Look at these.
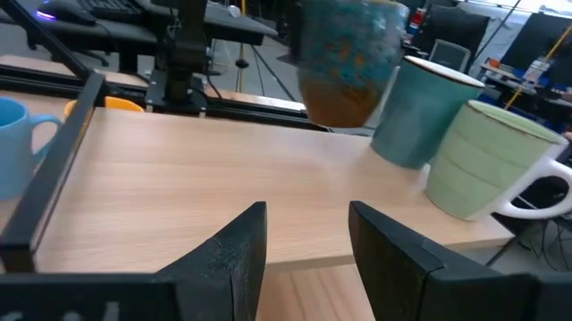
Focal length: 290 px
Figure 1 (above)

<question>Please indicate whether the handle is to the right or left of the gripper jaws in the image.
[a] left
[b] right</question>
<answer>b</answer>
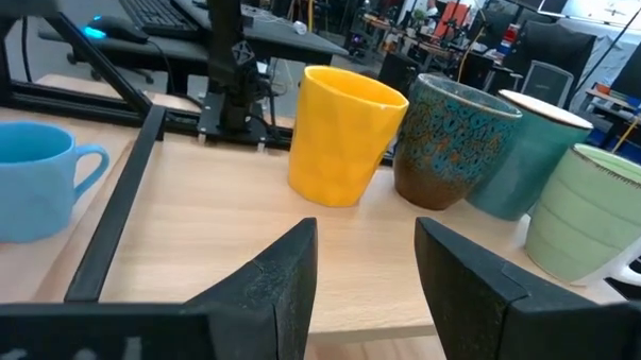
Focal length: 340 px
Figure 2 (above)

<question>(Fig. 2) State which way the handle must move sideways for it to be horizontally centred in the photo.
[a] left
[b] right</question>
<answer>b</answer>
